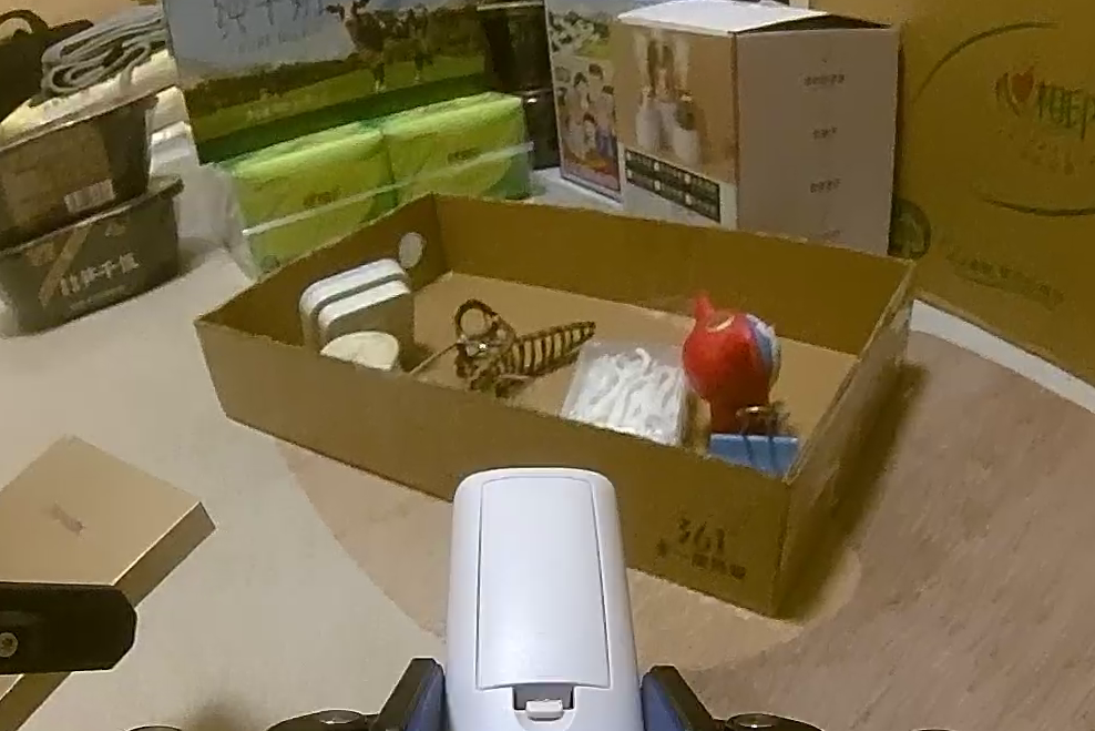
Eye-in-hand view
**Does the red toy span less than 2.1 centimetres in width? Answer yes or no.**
no

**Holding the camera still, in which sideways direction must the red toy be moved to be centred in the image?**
left

